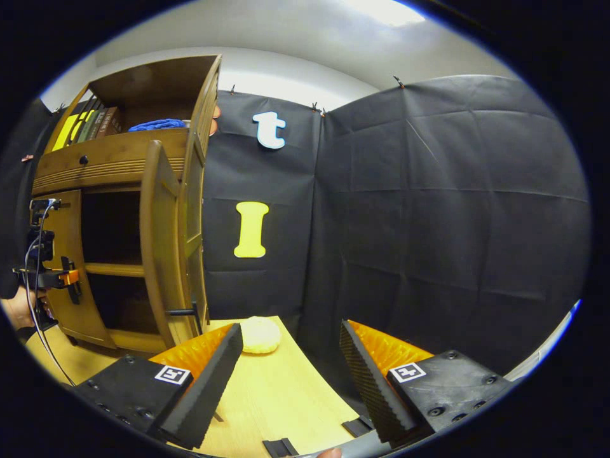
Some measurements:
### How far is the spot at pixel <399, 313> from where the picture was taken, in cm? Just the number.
71.0

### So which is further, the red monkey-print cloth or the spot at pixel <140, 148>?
not found

